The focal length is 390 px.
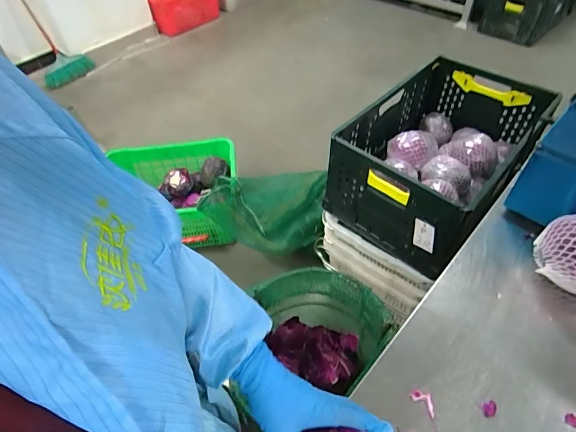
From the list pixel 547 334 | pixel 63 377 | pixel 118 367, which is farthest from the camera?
pixel 547 334

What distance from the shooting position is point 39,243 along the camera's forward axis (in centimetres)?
21.0

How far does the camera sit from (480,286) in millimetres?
705

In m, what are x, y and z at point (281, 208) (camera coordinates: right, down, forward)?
(-0.027, -0.031, 1.540)

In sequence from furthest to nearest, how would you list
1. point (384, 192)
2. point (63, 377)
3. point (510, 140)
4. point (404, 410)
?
1. point (510, 140)
2. point (384, 192)
3. point (404, 410)
4. point (63, 377)

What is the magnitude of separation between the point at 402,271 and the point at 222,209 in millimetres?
714

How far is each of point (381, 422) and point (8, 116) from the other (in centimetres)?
48.2

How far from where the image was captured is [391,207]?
102.4 cm

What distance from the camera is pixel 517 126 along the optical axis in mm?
1294

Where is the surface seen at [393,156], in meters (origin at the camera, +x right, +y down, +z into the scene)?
(0.317, -0.180, 1.170)

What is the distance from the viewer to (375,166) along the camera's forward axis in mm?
976

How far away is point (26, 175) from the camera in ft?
0.701

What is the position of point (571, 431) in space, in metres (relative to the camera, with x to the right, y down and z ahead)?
(0.390, 0.296, 0.550)

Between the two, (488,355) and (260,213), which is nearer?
(488,355)

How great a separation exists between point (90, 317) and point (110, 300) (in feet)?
0.066

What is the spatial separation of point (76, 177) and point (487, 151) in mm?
1179

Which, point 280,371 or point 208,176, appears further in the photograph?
point 208,176

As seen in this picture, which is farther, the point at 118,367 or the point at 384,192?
the point at 384,192

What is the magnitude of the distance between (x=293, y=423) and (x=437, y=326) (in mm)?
316

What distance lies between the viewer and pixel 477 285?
0.707m

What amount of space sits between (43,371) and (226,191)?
1330mm

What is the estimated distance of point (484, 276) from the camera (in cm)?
72.1

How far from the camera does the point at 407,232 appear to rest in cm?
103.3
